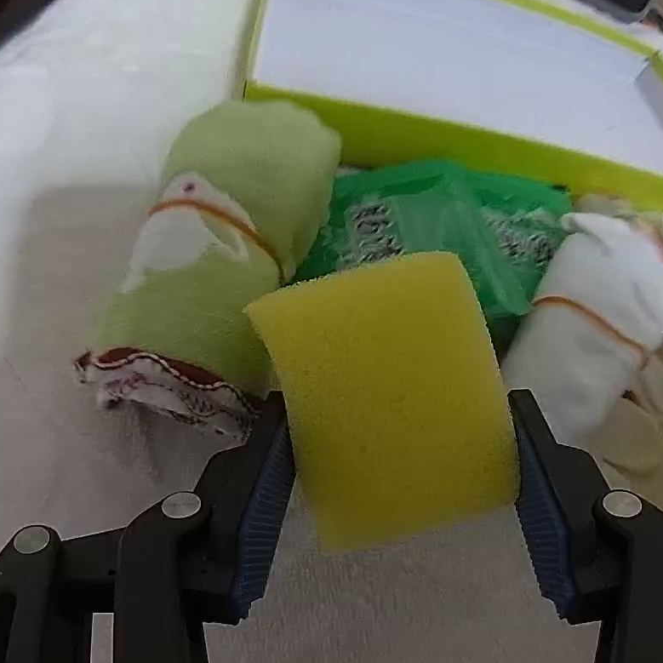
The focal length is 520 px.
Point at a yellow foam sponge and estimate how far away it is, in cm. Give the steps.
Pixel: (391, 380)
Opposite edges: (352, 269), (428, 529)
Apparent span = √((428 − 352)² + (529 − 269)²) = 271 px
Real span ≈ 5.8 cm
Depth = focal length × real span / apparent span = 520 × 5.8 / 271 = 11.1 cm
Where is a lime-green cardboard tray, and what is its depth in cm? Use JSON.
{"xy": [569, 155], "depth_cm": 21.1}
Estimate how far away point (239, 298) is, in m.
0.126
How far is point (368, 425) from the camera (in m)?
0.102
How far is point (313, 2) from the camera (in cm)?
27.3
